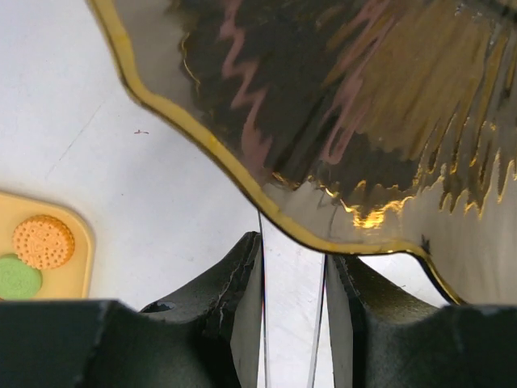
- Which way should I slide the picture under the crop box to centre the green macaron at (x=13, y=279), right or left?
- Right
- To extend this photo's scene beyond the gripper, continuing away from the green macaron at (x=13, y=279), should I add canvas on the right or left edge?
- Right
